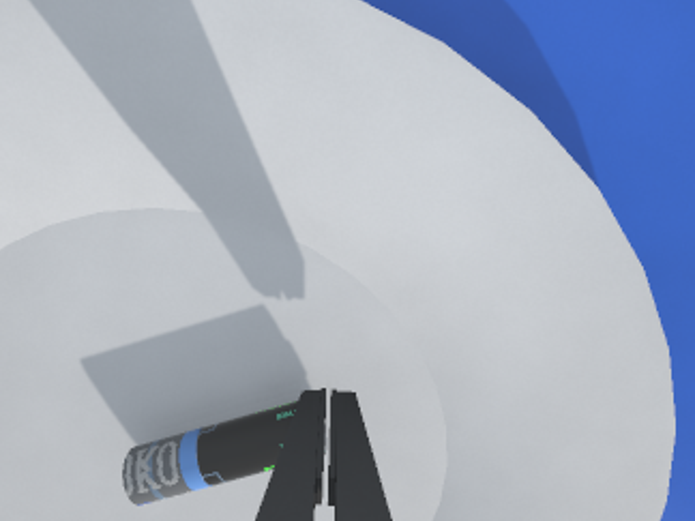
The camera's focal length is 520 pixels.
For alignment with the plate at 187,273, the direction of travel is left.
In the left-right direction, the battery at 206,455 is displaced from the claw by 1 inch left.
